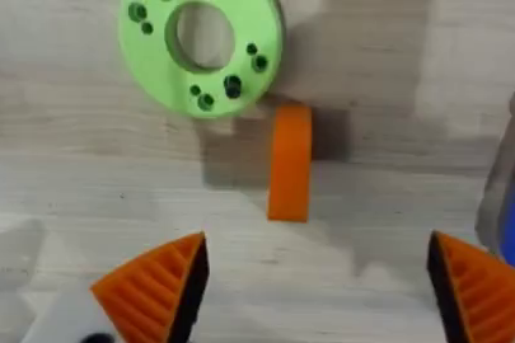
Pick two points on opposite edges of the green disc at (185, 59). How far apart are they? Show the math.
Physical span ≈ 8.5 cm
Edges: (126, 59), (280, 59)
Span in pixels = 280 - 126 = 154 px
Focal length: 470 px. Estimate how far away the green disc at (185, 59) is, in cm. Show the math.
Depth = focal length · physical span / span in pixels = 470 · 8.5 / 154 = 25.9 cm
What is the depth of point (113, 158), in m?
0.30
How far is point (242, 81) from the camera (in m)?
0.26
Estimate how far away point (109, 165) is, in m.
0.30
